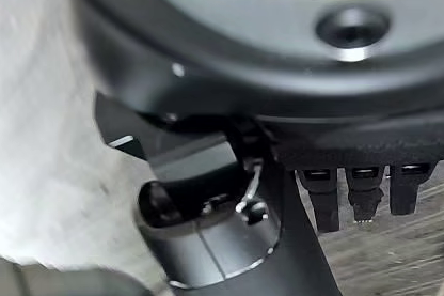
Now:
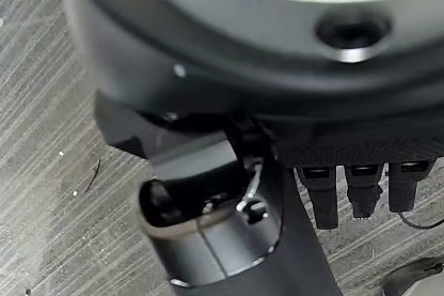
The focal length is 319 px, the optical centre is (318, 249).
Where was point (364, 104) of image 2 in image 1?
on the gripper
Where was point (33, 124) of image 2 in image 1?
hidden
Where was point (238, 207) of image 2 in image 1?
on the gripper
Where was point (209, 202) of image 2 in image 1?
on the gripper
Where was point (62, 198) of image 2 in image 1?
hidden
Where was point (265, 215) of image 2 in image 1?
on the gripper
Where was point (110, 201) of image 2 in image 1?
hidden
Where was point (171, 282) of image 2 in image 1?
on the gripper
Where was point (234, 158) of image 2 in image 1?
on the gripper
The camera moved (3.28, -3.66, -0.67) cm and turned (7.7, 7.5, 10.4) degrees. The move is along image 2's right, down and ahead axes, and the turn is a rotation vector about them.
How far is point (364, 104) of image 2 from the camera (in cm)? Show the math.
Match in image 1: it moves with the camera, so can't triangulate
Estimated depth ≈ 4.9 cm
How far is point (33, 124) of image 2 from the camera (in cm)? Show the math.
Match in image 1: hidden, so can't triangulate
Estimated depth ≈ 83.2 cm
